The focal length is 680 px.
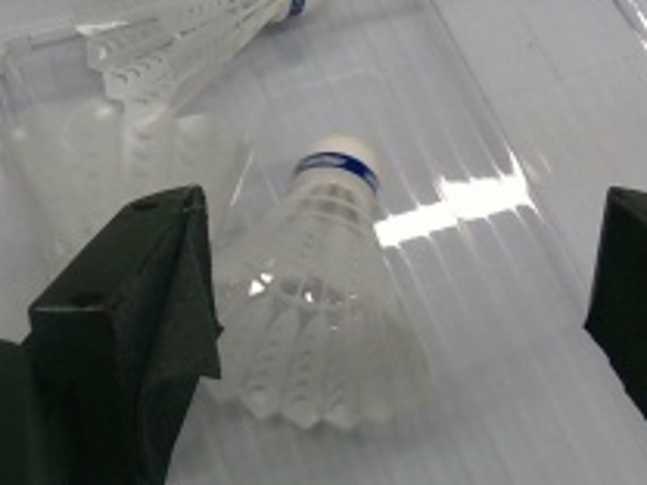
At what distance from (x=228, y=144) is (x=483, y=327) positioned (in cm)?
9.3

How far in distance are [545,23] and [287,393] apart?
6.69 inches

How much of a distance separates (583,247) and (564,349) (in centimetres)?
3.6

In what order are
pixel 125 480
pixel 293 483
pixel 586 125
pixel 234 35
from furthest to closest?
1. pixel 586 125
2. pixel 234 35
3. pixel 293 483
4. pixel 125 480

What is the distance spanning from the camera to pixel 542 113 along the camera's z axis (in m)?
0.235

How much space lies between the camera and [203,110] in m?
0.230

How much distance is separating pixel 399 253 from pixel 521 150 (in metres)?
0.058

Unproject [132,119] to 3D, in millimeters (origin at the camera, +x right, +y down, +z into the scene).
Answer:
(-42, -27, 155)

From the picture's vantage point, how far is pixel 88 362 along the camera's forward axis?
75 mm

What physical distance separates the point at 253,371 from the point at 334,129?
0.091 m

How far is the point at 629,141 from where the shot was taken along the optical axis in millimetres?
232

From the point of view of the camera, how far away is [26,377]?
0.073 metres

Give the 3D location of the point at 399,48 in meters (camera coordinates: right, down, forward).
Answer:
(0.028, -0.069, 0.244)

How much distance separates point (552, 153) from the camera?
8.97 inches

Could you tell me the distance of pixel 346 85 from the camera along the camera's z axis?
236mm

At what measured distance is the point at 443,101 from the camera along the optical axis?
0.235 metres

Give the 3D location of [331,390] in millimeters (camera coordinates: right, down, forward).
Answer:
(2, 40, 179)

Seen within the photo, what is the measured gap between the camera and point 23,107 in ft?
0.746

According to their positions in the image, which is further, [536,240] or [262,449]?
[536,240]

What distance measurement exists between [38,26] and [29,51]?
11 millimetres

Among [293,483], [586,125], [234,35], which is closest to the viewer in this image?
[293,483]

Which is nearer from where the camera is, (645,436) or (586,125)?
(645,436)

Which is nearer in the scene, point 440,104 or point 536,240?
point 536,240
